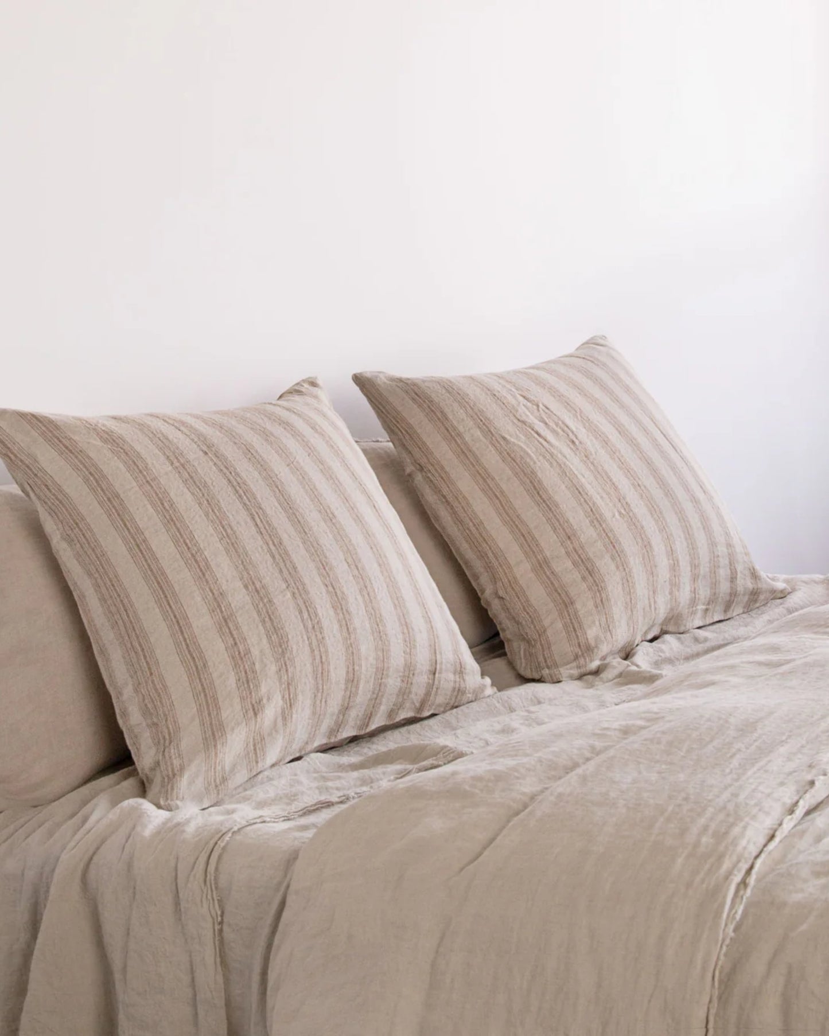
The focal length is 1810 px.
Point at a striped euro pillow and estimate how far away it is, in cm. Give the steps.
Pixel: (569, 506)
Opposite edges: (367, 372), (715, 620)
Apparent size = sqrt((715 - 367)^2 + (620 - 372)^2) = 427 px
Actual size: about 71.0 cm
Depth = focal length * actual size / apparent size = 1810 * 71.0 / 427 = 301.0 cm
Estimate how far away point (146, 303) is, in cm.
293.6
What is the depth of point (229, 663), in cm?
241.7
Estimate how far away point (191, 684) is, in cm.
240.0
